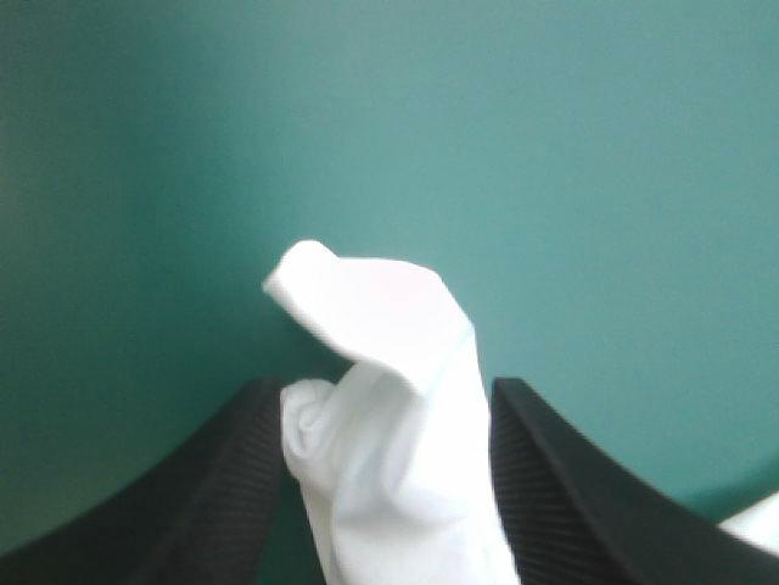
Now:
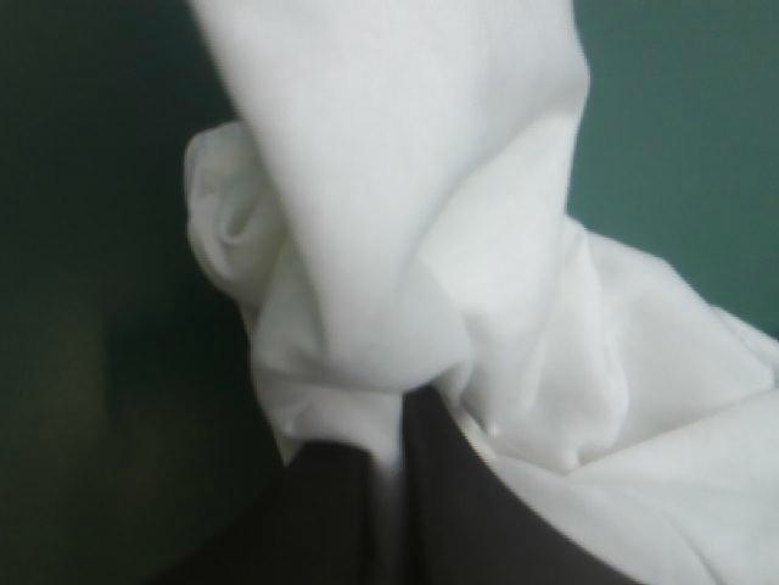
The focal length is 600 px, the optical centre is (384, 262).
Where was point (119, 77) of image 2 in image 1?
[225, 361]
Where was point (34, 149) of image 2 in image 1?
[173, 407]
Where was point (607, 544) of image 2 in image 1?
out of view
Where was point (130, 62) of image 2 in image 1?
[231, 352]
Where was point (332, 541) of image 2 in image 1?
on the gripper
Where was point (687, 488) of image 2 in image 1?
out of view
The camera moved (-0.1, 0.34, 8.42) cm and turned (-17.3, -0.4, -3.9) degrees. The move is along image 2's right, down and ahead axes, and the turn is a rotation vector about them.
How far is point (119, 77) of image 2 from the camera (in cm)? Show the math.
Match in image 1: (225, 361)
Lens distortion: small
With the camera's turn undone = (225, 361) rotated by (17.3, 0.4, 3.9) degrees = (230, 168)
Disparity in x = 230 - 119 = 111 px
Pixels from centre = 230 - 384 = -154 px
Depth = (focal length * move right - pixels from centre * move ahead) / disparity = (600 * (-0.1) - (-154) * 8.42) / 111 = (-60 - (-1296.68)) / 111 = 1236.68 / 111 = 11.1 cm
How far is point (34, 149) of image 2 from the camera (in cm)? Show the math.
Match in image 1: (173, 407)
Lens distortion: small
With the camera's turn undone = (173, 407) rotated by (17.3, 0.4, 3.9) degrees = (179, 209)
Disparity in x = 179 - 34 = 145 px
Pixels from centre = 179 - 384 = -205 px
Depth = (focal length * move right - pixels from centre * move ahead) / disparity = (600 * (-0.1) - (-205) * 8.42) / 145 = (-60 - (-1726.1)) / 145 = 1666.1 / 145 = 11.5 cm
